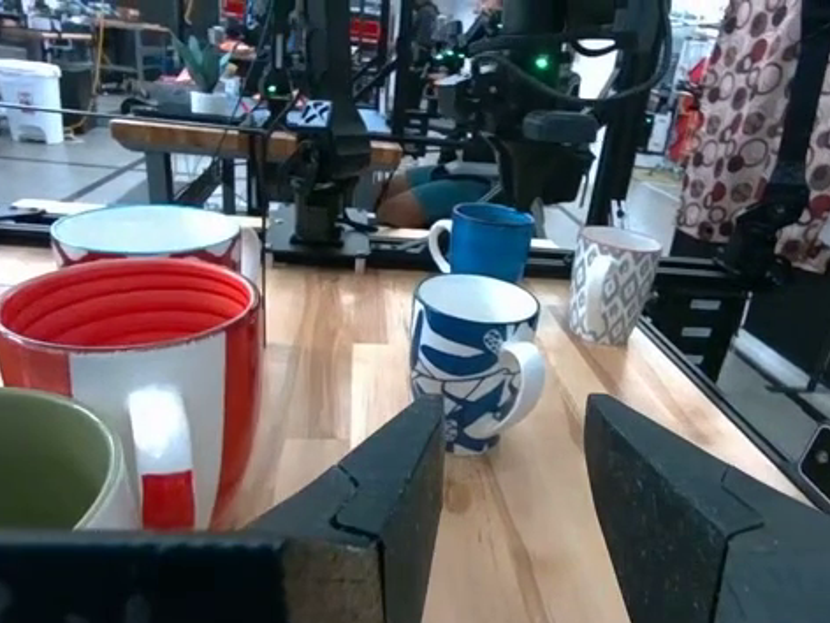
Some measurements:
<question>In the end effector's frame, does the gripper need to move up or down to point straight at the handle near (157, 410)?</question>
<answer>Down.</answer>
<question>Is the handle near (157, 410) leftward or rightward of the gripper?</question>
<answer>Left.</answer>
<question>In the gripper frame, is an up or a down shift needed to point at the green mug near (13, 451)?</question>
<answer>Down.</answer>
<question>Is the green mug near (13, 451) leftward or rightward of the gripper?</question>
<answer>Left.</answer>
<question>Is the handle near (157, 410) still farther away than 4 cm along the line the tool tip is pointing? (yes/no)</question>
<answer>Yes.</answer>
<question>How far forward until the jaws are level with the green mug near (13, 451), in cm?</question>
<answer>5.2 cm.</answer>
